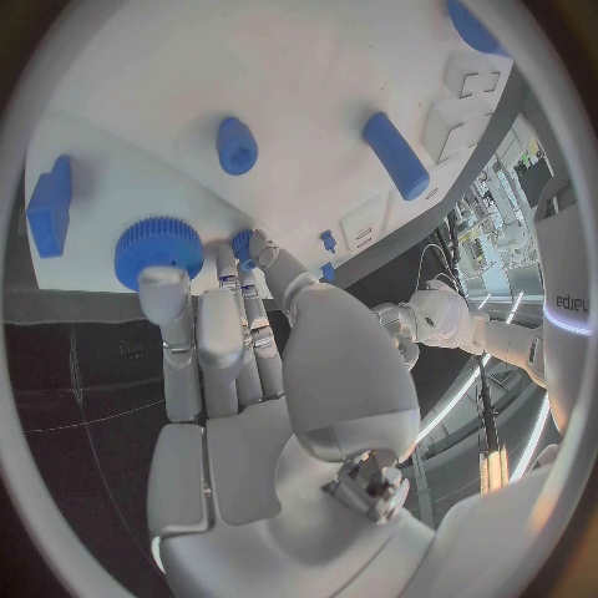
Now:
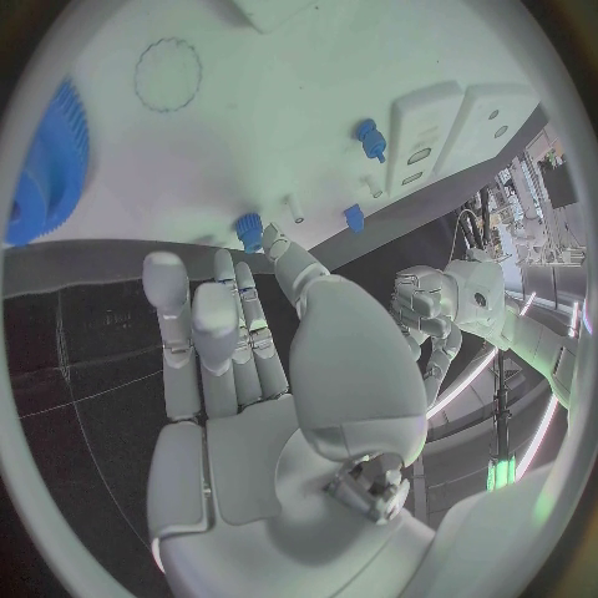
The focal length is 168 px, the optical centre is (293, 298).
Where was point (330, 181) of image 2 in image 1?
[308, 258]
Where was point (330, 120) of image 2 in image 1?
[305, 238]
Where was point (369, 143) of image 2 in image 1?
[326, 245]
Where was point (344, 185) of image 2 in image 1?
[317, 257]
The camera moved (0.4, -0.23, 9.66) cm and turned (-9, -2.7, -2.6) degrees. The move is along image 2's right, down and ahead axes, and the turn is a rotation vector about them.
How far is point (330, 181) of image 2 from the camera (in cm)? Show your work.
In image 1: (308, 258)
Lens distortion: too large to triangulate
Depth ≈ 12.2 cm
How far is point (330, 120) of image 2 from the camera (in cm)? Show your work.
In image 1: (305, 238)
Lens distortion: too large to triangulate
Depth ≈ 6.8 cm
